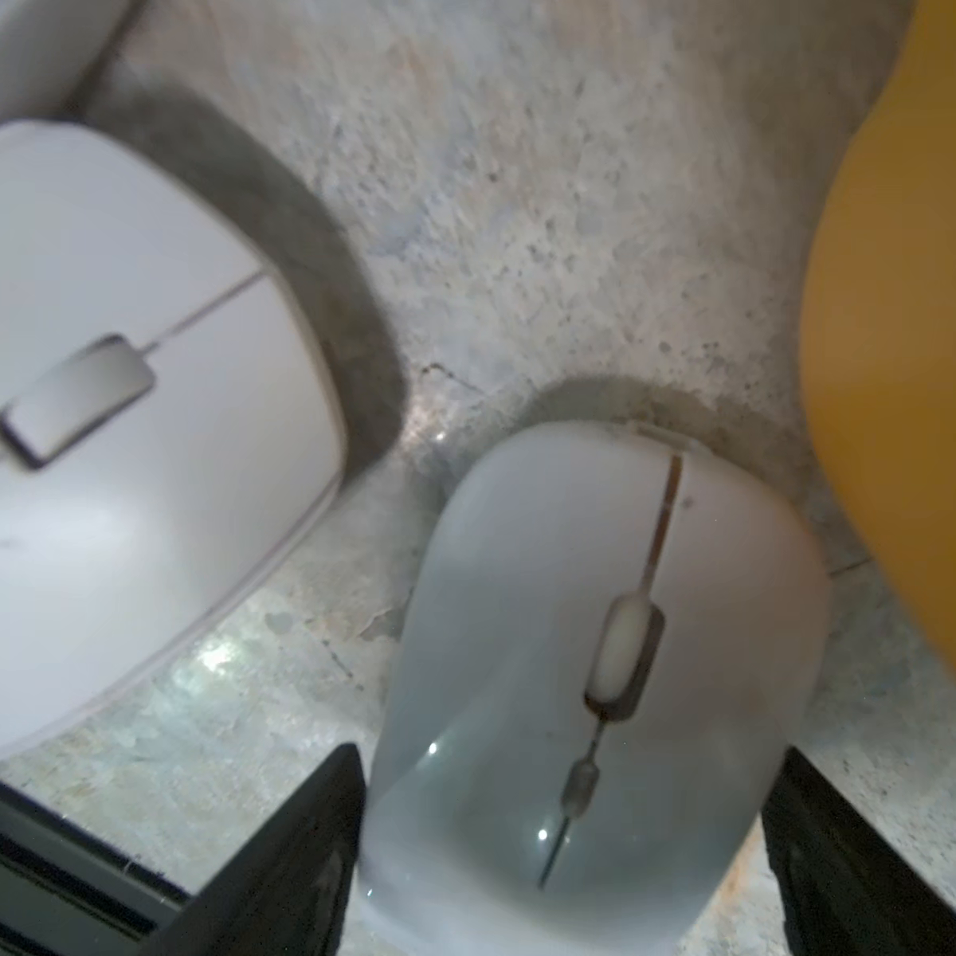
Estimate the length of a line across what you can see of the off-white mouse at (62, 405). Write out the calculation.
Real size ≈ 7.2 cm
Endpoints: (62, 125), (62, 728)
Size in pixels = 728 - 125 = 603 px
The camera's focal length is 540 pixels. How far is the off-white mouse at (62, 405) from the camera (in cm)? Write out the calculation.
Depth = focal length × real size / size in pixels = 540 × 7.2 / 603 = 6.4 cm
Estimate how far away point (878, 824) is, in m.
0.11
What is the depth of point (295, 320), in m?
0.07
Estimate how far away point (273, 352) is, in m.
0.07
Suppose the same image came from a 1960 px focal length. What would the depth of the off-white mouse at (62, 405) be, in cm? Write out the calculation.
Depth = focal length × real size / size in pixels = 1960 × 7.2 / 603 = 23.4 cm
